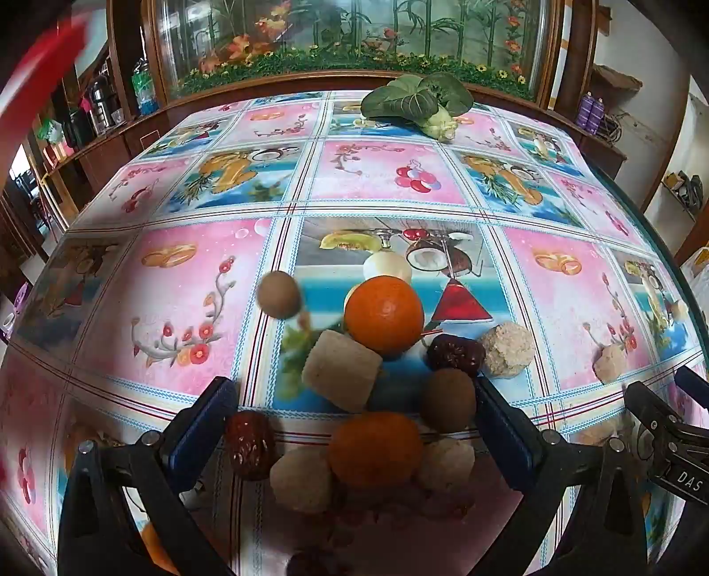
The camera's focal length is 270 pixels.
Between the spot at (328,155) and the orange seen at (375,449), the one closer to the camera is the orange seen at (375,449).
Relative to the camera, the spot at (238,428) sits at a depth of 9 centimeters.
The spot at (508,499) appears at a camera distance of 8 centimeters.
